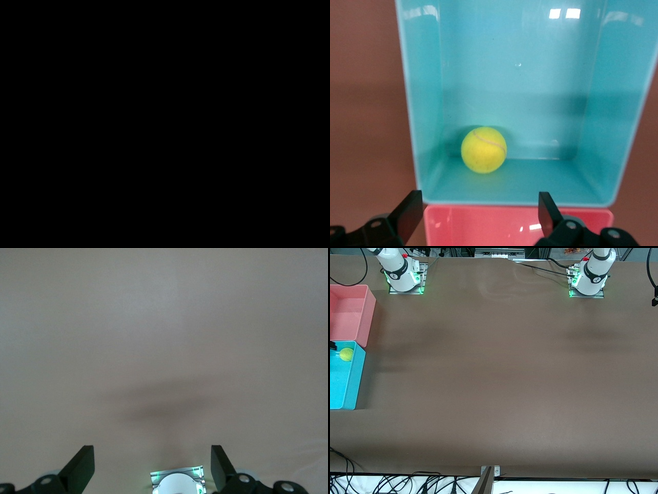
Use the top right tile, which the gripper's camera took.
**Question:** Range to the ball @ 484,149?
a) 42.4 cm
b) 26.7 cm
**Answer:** b

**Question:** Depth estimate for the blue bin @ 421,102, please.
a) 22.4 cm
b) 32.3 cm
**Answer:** a

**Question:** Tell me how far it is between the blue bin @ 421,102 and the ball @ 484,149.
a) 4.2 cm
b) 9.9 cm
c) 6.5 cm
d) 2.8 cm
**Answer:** b

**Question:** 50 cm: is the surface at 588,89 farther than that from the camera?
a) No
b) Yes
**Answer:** a

